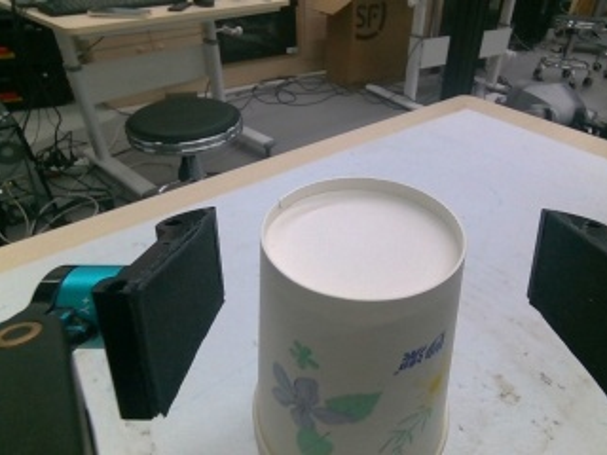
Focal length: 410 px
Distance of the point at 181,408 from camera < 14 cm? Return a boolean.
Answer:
false
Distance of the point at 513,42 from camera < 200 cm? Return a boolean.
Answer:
false
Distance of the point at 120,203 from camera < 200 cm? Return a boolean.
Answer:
true
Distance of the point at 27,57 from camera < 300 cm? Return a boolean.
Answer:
true
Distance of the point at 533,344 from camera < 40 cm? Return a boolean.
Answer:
true
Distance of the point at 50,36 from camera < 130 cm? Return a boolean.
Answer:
false
